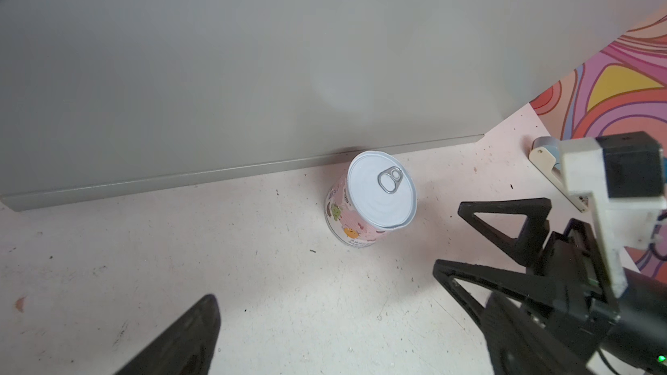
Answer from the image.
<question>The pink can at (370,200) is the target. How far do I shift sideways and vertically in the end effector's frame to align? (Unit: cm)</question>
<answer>right by 2.0 / down by 5.5</answer>
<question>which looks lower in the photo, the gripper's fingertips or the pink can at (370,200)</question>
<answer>the gripper's fingertips</answer>
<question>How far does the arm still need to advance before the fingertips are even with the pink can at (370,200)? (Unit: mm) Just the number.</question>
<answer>141</answer>
